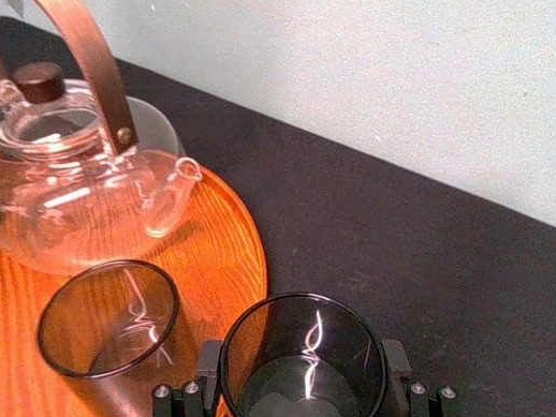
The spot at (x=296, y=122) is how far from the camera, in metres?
Close to 0.445 m.
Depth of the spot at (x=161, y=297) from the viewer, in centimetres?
23.1 cm.
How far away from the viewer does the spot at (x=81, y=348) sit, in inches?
About 9.0 in.
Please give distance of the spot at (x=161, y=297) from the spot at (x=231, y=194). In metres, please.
I'd say 0.121 m.
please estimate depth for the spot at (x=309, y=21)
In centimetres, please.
About 36.7 cm from the camera.
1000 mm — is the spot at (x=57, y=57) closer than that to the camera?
Yes
